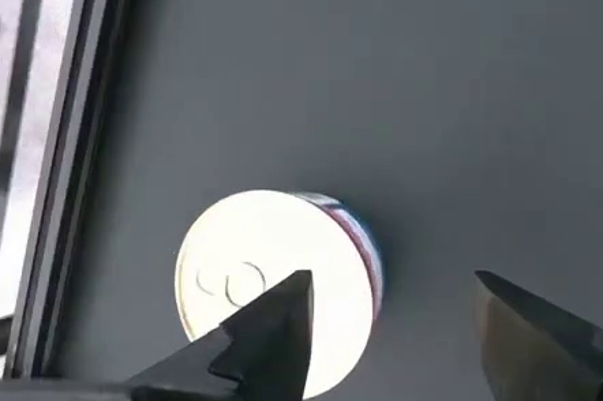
Looking at the image, is the white-topped can located at 240,263 situated on the gripper's left or right?
It's left for the white-topped can located at 240,263.
Advance the TCP 3 cm along its approach direction: would it remain short of the white-topped can located at 240,263? Yes or no?
yes
